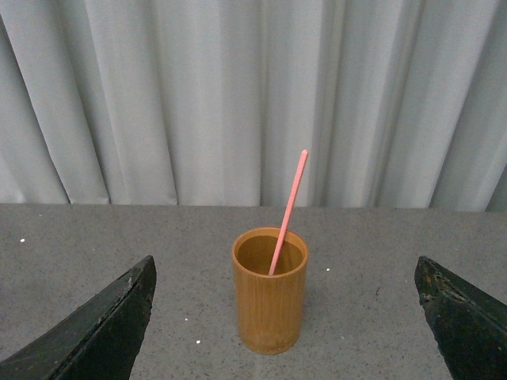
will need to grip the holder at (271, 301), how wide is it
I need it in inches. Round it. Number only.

3

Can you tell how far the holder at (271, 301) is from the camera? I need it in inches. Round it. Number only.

13

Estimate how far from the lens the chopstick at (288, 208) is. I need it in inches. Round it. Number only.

14

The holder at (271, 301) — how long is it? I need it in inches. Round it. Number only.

6

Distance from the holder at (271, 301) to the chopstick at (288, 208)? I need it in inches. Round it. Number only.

4

